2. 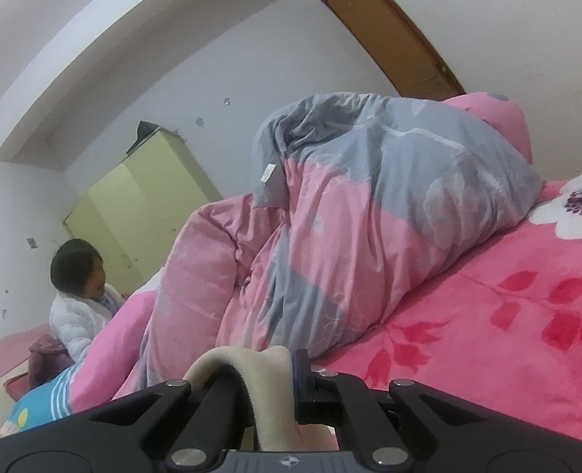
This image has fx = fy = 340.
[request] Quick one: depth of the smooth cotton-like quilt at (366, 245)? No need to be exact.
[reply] approx. 0.5 meters
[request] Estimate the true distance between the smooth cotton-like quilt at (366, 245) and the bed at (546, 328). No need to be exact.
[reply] approx. 0.3 meters
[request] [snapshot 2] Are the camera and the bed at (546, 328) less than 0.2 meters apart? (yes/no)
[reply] no
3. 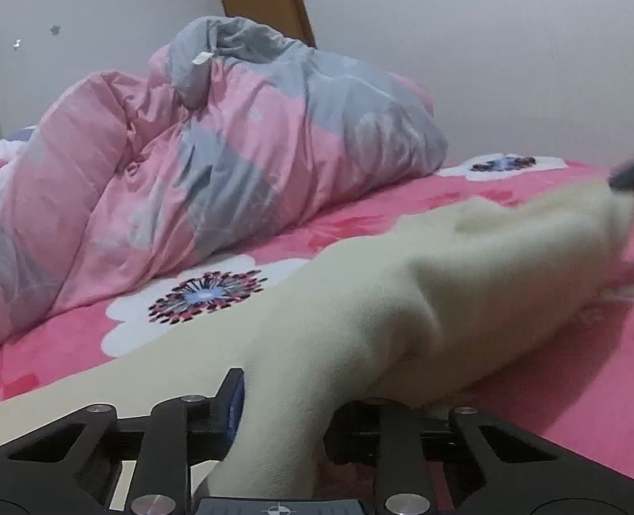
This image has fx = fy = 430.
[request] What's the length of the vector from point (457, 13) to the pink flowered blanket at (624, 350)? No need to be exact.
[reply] approx. 1.6 meters
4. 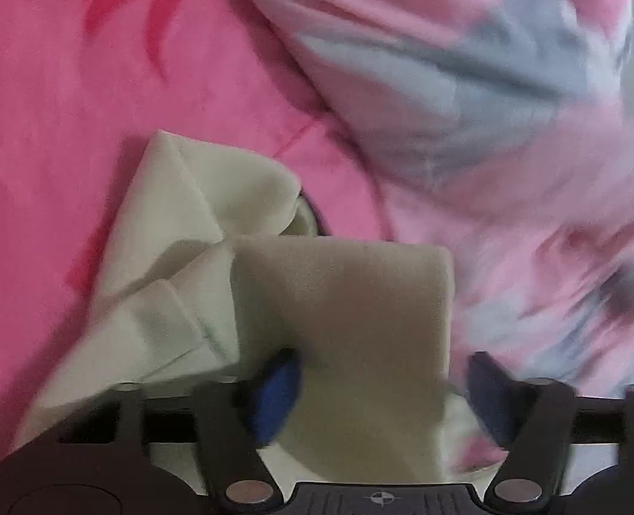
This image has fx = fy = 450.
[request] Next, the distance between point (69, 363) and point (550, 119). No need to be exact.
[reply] approx. 0.3 meters
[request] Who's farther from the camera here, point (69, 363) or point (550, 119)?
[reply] point (550, 119)
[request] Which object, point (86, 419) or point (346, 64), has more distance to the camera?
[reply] point (346, 64)
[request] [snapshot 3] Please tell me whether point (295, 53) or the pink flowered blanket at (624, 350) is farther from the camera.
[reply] point (295, 53)
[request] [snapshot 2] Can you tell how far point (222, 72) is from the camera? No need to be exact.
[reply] approx. 2.4 meters
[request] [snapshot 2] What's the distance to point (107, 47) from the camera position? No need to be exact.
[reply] approx. 1.8 meters
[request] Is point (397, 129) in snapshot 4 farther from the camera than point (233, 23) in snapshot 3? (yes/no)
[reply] no
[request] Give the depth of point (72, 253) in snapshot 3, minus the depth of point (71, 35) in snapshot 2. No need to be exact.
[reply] -1.1 meters
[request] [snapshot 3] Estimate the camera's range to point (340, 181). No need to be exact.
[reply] approx. 0.7 meters
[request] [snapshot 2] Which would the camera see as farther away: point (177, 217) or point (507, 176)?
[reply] point (177, 217)
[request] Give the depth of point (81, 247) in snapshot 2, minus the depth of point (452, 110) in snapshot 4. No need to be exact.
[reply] 0.9 meters
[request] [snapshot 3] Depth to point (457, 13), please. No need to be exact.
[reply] approx. 1.4 meters
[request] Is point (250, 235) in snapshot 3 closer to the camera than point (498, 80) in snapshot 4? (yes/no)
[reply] no
